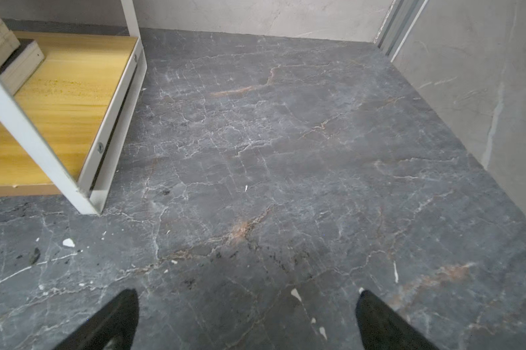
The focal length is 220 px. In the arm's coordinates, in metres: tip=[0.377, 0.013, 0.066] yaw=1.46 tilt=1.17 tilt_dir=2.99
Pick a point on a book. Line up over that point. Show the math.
Book: pixel (19, 63)
Spot straight below the gripper: (236, 324)
Gap right in the picture ~ -0.188 m
Gap up in the picture ~ 0.167 m
Picture right, in the arm's axes = (cos(yaw), sin(yaw)) = (cos(1.46), sin(1.46)) = (0.111, 0.994)
Picture up, in the arm's axes = (-sin(yaw), cos(yaw)) = (-0.994, 0.111)
Move = gap right * picture right + gap up * picture up = -0.188 * (0.111, 0.994) + 0.167 * (-0.994, 0.111) = (-0.187, -0.168) m
Goal = tip + move = (0.377, 0.013) + (-0.187, -0.168) = (0.190, -0.155) m
Length of the move = sqrt((-0.187)**2 + (-0.168)**2) = 0.251 m
Lined up before the move (within 0.02 m)? 0.251 >= 0.02, so no
